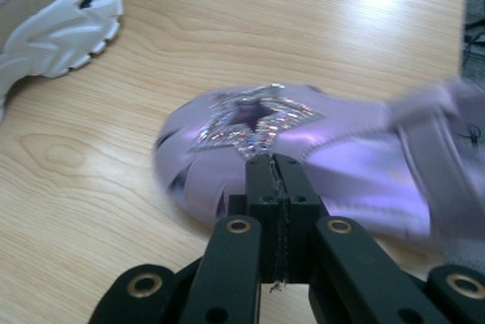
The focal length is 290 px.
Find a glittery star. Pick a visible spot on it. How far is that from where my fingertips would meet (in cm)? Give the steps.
Where the fingertips would meet: at (268, 178), depth ~ 11.2 cm
Glittery star: at (255, 114), depth ~ 13.1 cm
Forward = object depth - fingertip depth = 13.1 - 11.2 = 1.9 cm
Right of the fingertips ~ -0.5 cm
Down from the fingertips ~ -2.8 cm
Straight-line distance = sqrt(forward**2 + right**2 + down**2) = sqrt(1.9**2 + (-0.5)**2 + (-2.8)**2) = 3.4 cm
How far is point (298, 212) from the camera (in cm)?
7.7
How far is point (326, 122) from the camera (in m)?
0.116
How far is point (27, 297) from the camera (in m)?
0.130
